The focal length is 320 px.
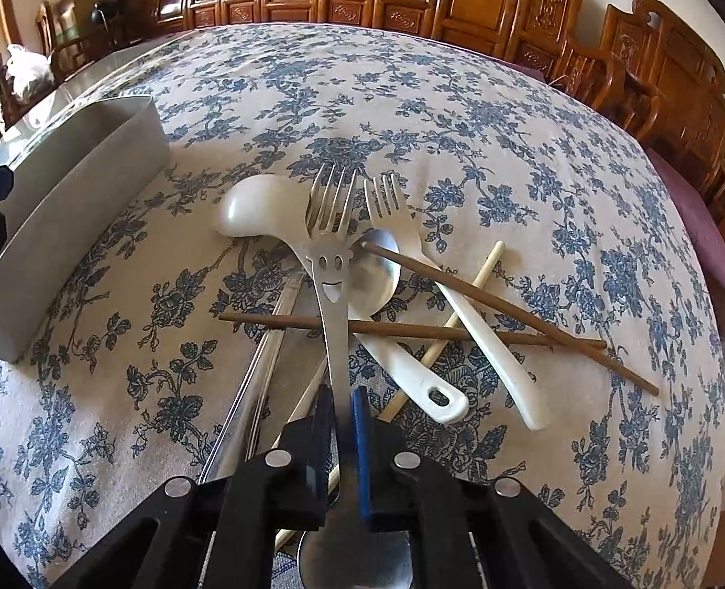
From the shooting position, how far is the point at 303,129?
23.2 centimetres

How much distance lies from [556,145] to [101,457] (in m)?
0.450

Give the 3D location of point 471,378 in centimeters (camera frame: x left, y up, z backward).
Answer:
(-5.1, -3.7, -13.9)

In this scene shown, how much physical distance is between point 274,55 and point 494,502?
0.495 meters

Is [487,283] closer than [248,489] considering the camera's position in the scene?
No

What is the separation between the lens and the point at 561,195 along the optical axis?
0.744 ft

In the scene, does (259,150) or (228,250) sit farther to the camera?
(259,150)

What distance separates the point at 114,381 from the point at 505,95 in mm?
486

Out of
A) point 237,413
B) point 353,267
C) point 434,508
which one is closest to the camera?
point 434,508

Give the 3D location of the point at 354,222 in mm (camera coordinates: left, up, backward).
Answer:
(4, 40, -180)

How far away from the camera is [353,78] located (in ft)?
0.989

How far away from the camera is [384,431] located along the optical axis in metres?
0.093

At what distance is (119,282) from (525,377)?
0.215m

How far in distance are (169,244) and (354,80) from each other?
26.7 cm

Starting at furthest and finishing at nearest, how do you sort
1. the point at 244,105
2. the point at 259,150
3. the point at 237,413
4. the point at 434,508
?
the point at 244,105 → the point at 259,150 → the point at 237,413 → the point at 434,508

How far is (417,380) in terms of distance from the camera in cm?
12.5

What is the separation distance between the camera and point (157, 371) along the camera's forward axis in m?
0.125

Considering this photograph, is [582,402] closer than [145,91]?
Yes

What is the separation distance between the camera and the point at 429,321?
5.97 inches

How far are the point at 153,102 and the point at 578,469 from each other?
1.131ft

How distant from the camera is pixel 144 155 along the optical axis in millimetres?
175

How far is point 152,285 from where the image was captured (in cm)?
14.8

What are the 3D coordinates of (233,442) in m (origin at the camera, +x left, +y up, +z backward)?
(0.052, -0.059, -0.114)
